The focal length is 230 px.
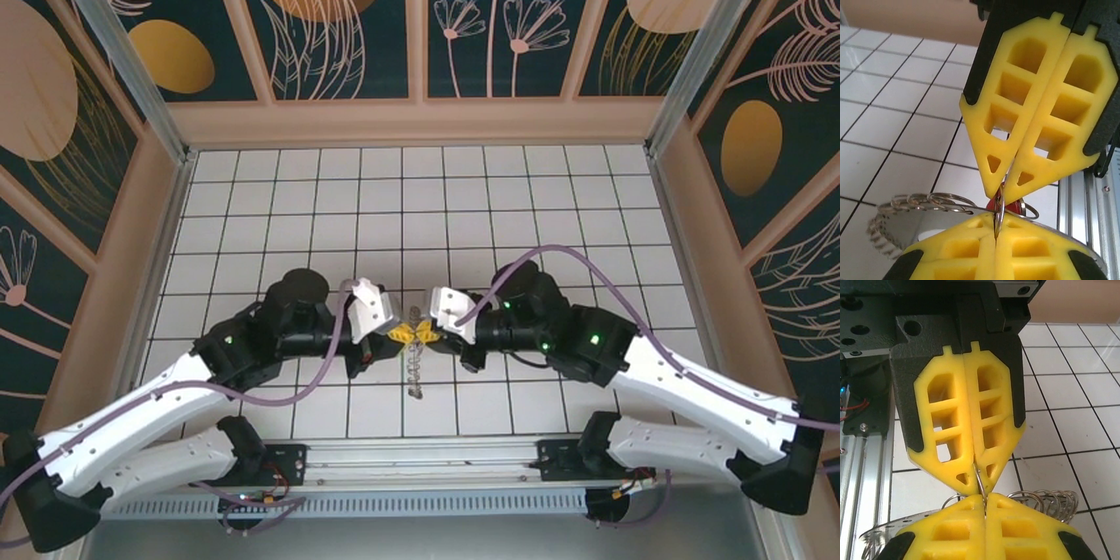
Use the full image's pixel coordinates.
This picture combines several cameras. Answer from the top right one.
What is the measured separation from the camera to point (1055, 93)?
0.075 m

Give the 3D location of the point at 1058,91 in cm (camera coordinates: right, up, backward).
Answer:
(2.6, 1.6, -7.5)

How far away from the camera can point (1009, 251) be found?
64mm

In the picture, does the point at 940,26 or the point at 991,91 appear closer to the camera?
the point at 991,91

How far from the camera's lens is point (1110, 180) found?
1.259 feet

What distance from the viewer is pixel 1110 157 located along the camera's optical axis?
0.390 metres

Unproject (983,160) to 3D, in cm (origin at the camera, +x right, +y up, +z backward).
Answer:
(0.1, -0.7, -8.3)

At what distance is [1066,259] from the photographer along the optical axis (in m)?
0.059

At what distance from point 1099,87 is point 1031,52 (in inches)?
1.03

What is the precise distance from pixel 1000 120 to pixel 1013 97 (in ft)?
0.035

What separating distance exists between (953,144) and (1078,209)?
24.0cm

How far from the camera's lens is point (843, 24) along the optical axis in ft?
2.520

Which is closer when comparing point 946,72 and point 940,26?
point 946,72

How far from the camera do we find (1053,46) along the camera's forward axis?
7.3 cm

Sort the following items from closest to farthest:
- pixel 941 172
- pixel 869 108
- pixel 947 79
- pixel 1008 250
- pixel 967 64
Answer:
pixel 1008 250, pixel 941 172, pixel 869 108, pixel 947 79, pixel 967 64

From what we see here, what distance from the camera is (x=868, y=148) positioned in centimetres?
42.3

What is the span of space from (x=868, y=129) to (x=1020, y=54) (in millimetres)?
435

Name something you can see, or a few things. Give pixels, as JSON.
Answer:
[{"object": "keyring", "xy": [915, 204]}, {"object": "red key", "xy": [991, 205]}]
